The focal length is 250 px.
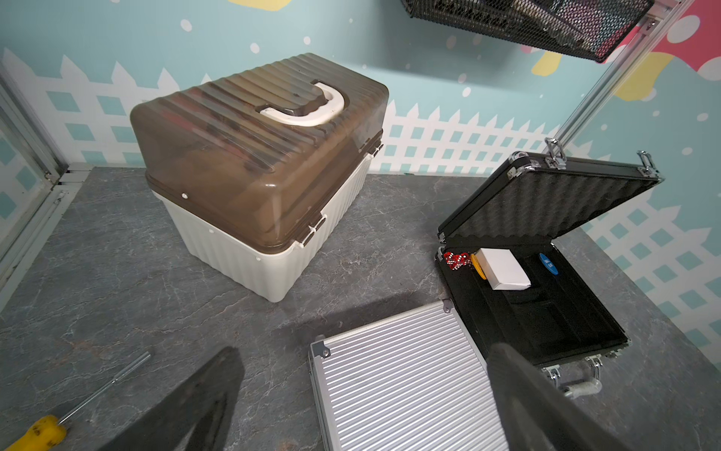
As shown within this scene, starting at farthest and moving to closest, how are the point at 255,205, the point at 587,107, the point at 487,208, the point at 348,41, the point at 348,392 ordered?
1. the point at 587,107
2. the point at 348,41
3. the point at 487,208
4. the point at 348,392
5. the point at 255,205

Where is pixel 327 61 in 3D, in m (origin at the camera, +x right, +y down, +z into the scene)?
(-0.064, -0.250, 0.431)

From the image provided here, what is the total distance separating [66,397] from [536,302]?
0.656 meters

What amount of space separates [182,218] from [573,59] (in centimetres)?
86.4

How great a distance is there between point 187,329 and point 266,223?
7.72 inches

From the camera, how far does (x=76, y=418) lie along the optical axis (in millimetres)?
249

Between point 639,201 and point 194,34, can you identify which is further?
point 639,201

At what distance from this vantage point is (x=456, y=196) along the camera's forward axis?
0.654 m

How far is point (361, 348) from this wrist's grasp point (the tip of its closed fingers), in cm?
21.8

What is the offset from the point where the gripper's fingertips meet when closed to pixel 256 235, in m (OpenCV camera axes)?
(-0.111, -0.034, 0.163)

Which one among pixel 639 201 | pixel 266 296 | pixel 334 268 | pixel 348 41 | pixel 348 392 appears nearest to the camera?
pixel 348 392

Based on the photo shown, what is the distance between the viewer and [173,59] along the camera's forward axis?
1.345 ft

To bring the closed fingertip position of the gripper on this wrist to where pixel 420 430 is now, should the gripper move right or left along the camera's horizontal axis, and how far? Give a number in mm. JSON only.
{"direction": "right", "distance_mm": 56}

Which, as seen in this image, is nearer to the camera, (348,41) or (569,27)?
(569,27)

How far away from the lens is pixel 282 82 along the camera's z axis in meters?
0.342

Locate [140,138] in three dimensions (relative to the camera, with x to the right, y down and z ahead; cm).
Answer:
(-22.2, -7.4, 24.9)

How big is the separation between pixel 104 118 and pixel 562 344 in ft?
2.809

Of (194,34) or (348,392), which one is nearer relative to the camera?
(348,392)

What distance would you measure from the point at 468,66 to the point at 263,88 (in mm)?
457

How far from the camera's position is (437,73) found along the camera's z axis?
548 mm

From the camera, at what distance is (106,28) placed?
366 millimetres

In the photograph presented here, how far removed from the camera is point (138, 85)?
0.419 m

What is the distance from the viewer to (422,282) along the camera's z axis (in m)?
0.456

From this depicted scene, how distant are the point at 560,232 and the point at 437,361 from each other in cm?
43.0

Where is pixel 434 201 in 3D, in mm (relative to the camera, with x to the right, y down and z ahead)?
(170, -39, 616)

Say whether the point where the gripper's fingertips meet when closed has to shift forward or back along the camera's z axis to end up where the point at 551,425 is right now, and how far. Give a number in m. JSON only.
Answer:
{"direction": "back", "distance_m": 0.031}

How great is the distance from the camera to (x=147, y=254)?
0.371m
